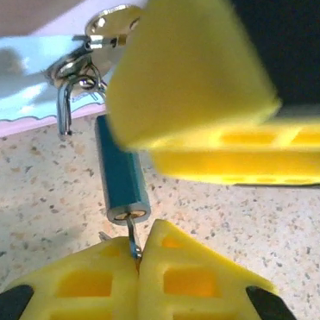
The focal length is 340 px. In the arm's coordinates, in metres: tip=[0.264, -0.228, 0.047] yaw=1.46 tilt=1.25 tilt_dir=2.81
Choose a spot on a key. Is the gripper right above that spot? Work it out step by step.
Key: pixel (133, 241)
Spot straight below the gripper: (137, 249)
Gap right in the image ≈ -0.008 m
Gap up in the image ≈ -0.003 m
Image right, in the arm's axes = (cos(yaw), sin(yaw)) = (cos(1.46), sin(1.46)) = (0.111, 0.994)
Image up, in the arm's axes = (-sin(yaw), cos(yaw)) = (-0.994, 0.111)
Move = gap right × image right + gap up × image up = -0.008 × (0.111, 0.994) + (-0.003) × (-0.994, 0.111) = (0.002, -0.008) m
New position = tip + move = (0.264, -0.228) + (0.002, -0.008) = (0.266, -0.236) m
Length of the move = √(0.002² + (-0.008)²) = 0.008 m
Lined up (within 0.02 m)? 0.008 < 0.02, so yes
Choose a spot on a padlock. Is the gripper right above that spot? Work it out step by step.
Padlock: pixel (123, 179)
Spot straight below the gripper: (137, 249)
Gap right in the image ≈ -0.012 m
Gap up in the image ≈ 0.012 m
Image right, in the arm's axes = (cos(yaw), sin(yaw)) = (cos(1.46), sin(1.46)) = (0.111, 0.994)
Image up, in the arm's axes = (-sin(yaw), cos(yaw)) = (-0.994, 0.111)
Move = gap right × image right + gap up × image up = -0.012 × (0.111, 0.994) + 0.012 × (-0.994, 0.111) = (-0.013, -0.011) m
New position = tip + move = (0.264, -0.228) + (-0.013, -0.011) = (0.251, -0.239) m
Length of the move = √((-0.013)² + (-0.011)²) = 0.017 m
Lined up (within 0.02 m)? 0.017 < 0.02, so yes
